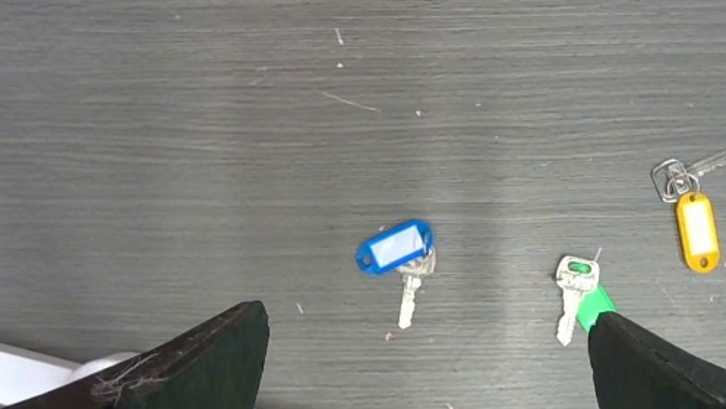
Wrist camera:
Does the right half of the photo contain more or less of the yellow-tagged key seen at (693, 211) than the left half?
more
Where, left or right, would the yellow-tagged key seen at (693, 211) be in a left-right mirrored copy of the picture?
left
